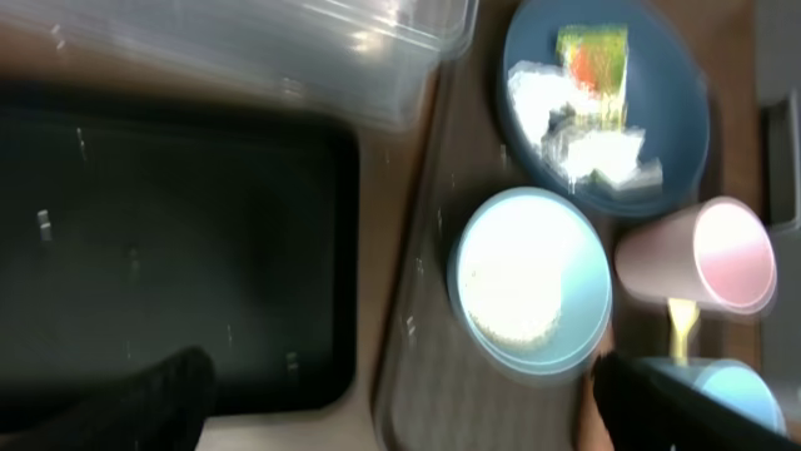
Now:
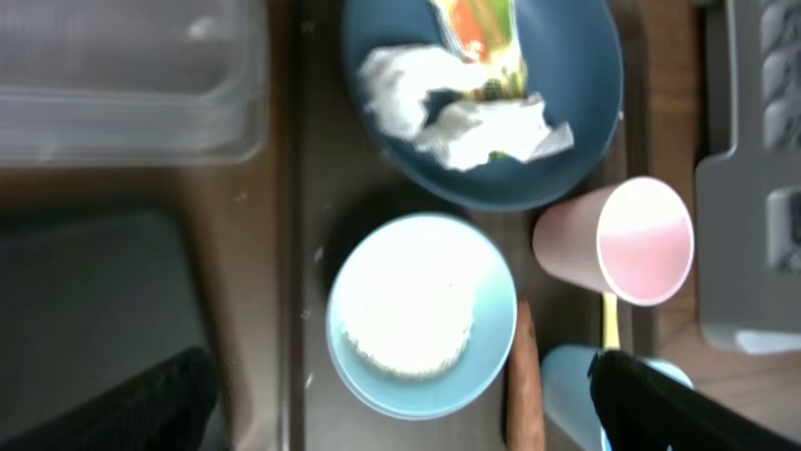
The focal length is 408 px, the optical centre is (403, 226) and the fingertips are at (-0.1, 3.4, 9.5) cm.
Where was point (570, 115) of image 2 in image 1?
[660, 155]
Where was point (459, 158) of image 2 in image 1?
[570, 161]
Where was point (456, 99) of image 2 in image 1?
[572, 116]
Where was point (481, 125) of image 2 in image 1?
[590, 139]
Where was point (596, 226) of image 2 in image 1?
[692, 234]
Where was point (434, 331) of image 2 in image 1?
[529, 310]
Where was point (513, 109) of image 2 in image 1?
[617, 135]
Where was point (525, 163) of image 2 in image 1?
[617, 186]
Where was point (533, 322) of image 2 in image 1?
[612, 329]
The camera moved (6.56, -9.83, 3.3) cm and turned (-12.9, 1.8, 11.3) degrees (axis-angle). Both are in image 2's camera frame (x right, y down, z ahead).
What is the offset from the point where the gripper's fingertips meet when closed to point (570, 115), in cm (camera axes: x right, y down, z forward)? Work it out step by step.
Match in image 1: (660, 155)
Lens distortion: small
Corrected for the turn = (660, 155) rotated by (12.9, -1.8, -11.3) degrees = (633, 5)
Disparity in y = 5 - 115 = -110 px
Pixels from centre = 5 - 226 = -221 px
Depth = (focal length * move down - pixels from centre * move ahead) / disparity = (408 * (-9.83) - (-221) * 3.3) / (-110) = (-4010.64 - (-729.3)) / (-110) = -3281.34 / (-110) = 29.8 cm
Right of the camera = (x - centre x) * depth / focal length = (570 - 403) * 29.8 / 408 = 12.2 cm
Down from the camera = (y - centre y) * depth / focal length = (115 - 226) * 29.8 / 408 = -8.1 cm
From the fingertips = (right, down, depth) - fingertips = (12.2, -8.1, 29.8) - (-0.1, 3.4, 9.5) = (12.3, -11.5, 20.3) cm
Would the fingertips close on that exact spot? no
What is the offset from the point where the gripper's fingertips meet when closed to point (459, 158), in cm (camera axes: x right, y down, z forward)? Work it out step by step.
Match in image 1: (570, 161)
Lens distortion: small
Corrected for the turn = (570, 161) rotated by (12.9, -1.8, -11.3) degrees = (541, 30)
Disparity in y = 30 - 158 = -128 px
Pixels from centre = 30 - 226 = -196 px
Depth = (focal length * move down - pixels from centre * move ahead) / disparity = (408 * (-9.83) - (-196) * 3.3) / (-128) = (-4010.64 - (-646.8)) / (-128) = -3363.84 / (-128) = 26.3 cm
Right of the camera = (x - centre x) * depth / focal length = (459 - 403) * 26.3 / 408 = 3.6 cm
Down from the camera = (y - centre y) * depth / focal length = (158 - 226) * 26.3 / 408 = -4.4 cm
From the fingertips = (right, down, depth) - fingertips = (3.6, -4.4, 26.3) - (-0.1, 3.4, 9.5) = (3.7, -7.8, 16.8) cm
Would the fingertips close on that exact spot? no
